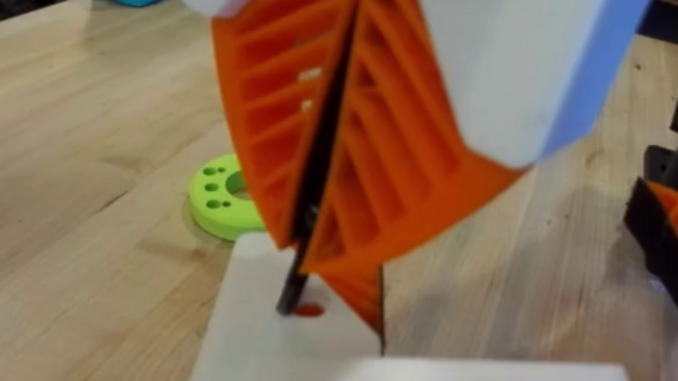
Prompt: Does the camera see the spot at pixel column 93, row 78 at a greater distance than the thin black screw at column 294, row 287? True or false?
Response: true

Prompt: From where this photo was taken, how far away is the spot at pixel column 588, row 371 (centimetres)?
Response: 10.2 centimeters

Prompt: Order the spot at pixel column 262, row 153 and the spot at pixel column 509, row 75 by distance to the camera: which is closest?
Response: the spot at pixel column 509, row 75

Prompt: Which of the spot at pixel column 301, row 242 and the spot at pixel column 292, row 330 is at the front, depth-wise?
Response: the spot at pixel column 301, row 242

